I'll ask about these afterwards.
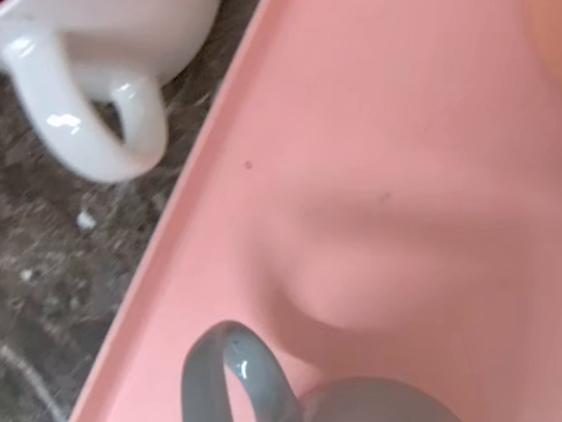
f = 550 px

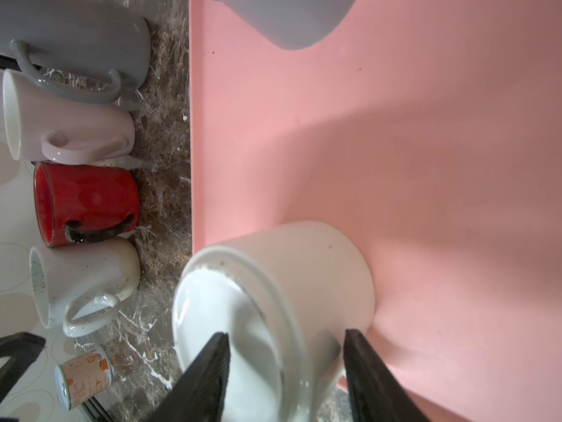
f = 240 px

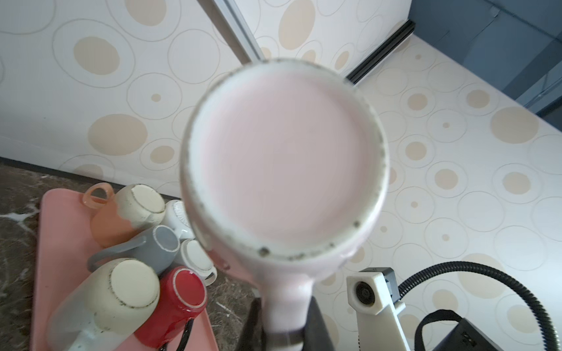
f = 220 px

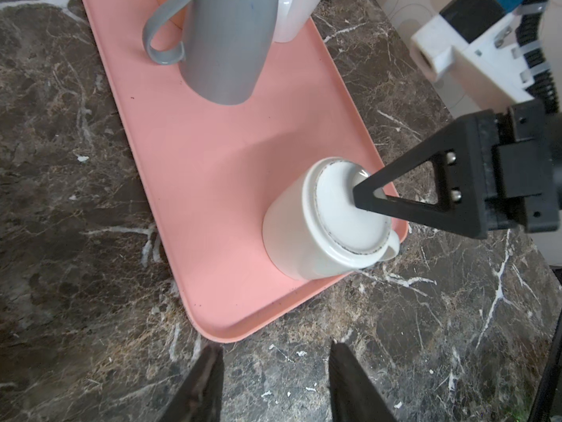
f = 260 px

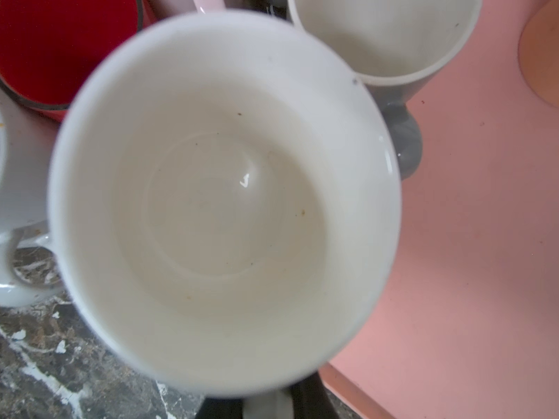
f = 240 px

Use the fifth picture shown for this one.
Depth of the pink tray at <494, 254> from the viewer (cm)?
19.2 cm

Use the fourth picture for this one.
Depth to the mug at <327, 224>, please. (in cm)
18.5 cm

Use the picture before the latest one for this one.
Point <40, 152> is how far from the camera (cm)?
19.5 cm

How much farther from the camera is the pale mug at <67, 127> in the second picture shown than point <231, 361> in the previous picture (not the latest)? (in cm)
3.6 cm

